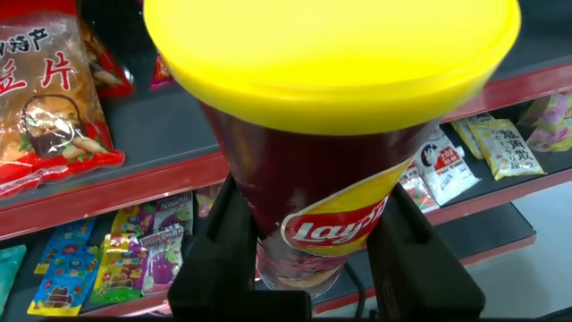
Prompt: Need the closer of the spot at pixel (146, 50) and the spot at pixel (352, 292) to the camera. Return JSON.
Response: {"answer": "spot at pixel (146, 50)"}

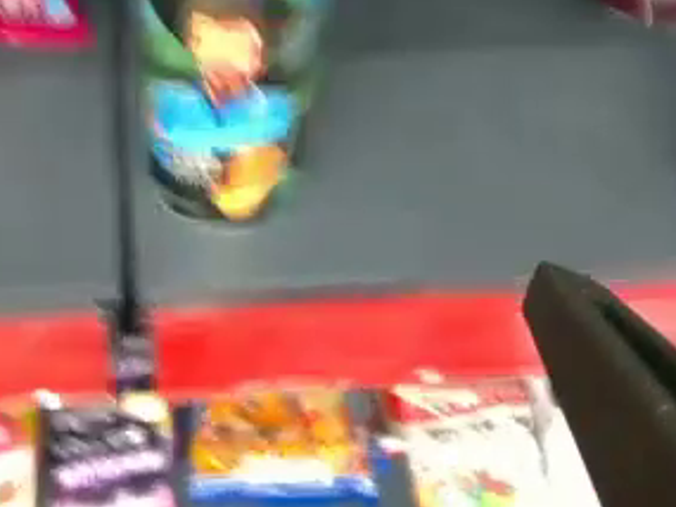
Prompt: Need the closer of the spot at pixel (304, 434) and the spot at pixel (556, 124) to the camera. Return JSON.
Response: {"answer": "spot at pixel (556, 124)"}

